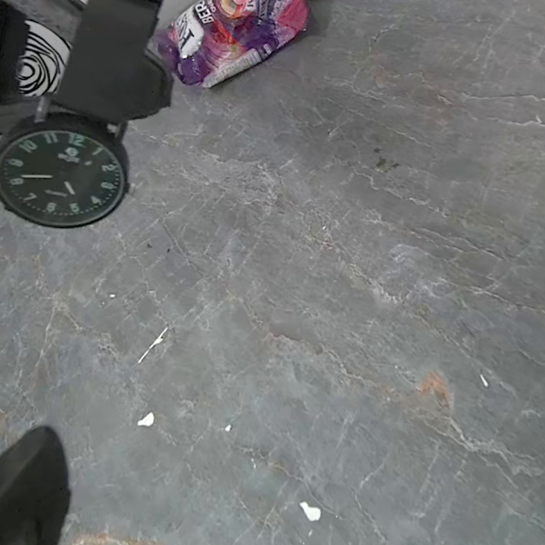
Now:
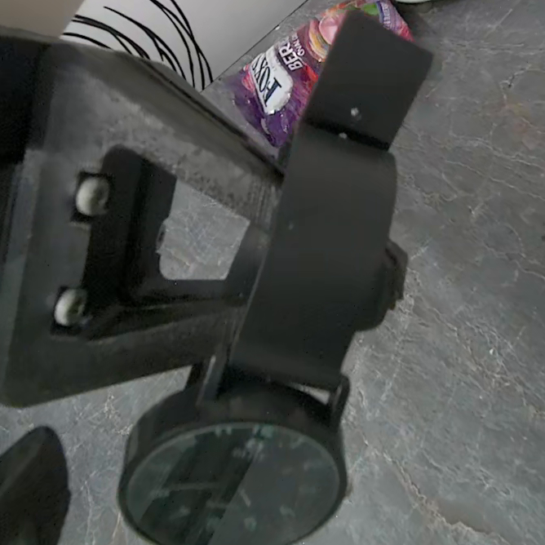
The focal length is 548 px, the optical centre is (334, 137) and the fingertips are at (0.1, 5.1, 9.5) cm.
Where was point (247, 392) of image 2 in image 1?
[66, 119]
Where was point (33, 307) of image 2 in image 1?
out of view
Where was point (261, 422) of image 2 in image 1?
[74, 131]
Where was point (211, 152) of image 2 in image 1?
out of view
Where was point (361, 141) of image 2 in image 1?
out of view
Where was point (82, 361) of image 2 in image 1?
out of view
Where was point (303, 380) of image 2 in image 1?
[100, 119]
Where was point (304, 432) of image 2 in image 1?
[101, 142]
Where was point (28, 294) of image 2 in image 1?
out of view
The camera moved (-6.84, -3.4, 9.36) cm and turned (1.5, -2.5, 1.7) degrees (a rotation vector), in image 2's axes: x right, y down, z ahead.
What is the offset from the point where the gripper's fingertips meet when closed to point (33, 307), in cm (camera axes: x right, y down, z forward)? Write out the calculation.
In image 1: out of view, so can't triangulate
Estimated depth: about 10.3 cm
Right of the camera: about -5.6 cm
Down from the camera: about 3.0 cm
From the fingertips = (right, down, depth) - fingertips = (-5.6, 3.0, 10.3) - (0.1, 5.1, 9.5) = (-5.7, -2.1, 0.8) cm
Would closing now pinch that exact spot? no
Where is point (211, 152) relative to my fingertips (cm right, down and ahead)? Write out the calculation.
In image 1: out of view, so can't triangulate
Estimated depth: about 10.7 cm
Right of the camera = (x - centre x) * depth / focal length = (211 - 334) * 10.7 / 548 = -2.4 cm
Down from the camera = (y - centre y) * depth / focal length = (152 - 137) * 10.7 / 548 = 0.3 cm
From the fingertips = (right, down, depth) - fingertips = (-2.4, 0.3, 10.7) - (0.1, 5.1, 9.5) = (-2.5, -4.8, 1.2) cm
Would closing now pinch that exact spot? no
